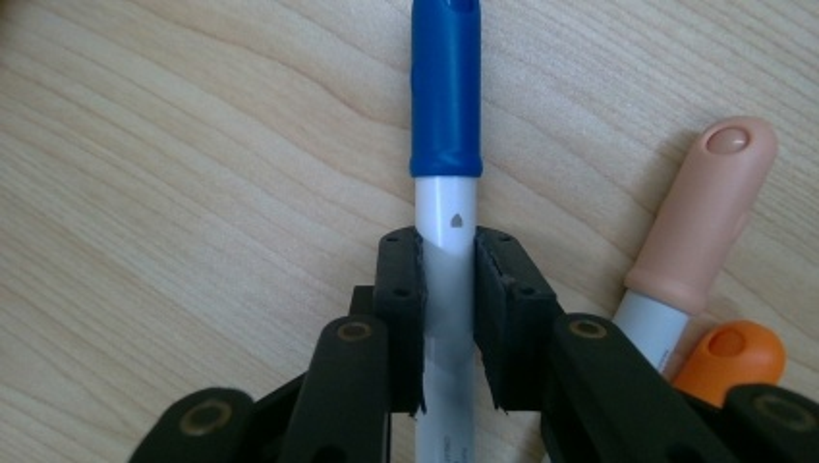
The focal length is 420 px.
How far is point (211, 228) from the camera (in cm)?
11.0
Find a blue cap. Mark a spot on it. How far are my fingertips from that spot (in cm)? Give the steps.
Where the fingertips would meet: at (442, 256), depth ~ 11.2 cm
Blue cap: at (447, 87), depth ~ 7.7 cm
Forward = object depth - fingertip depth = 7.7 - 11.2 = -3.5 cm
Right of the fingertips ~ -0.2 cm
Down from the fingertips ~ -3.3 cm
Straight-line distance = sqrt(forward**2 + right**2 + down**2) = sqrt((-3.5)**2 + (-0.2)**2 + (-3.3)**2) = 4.8 cm
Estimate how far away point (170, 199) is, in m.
0.11
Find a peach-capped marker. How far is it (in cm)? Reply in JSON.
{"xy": [709, 207], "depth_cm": 9.3}
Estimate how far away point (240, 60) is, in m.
0.11
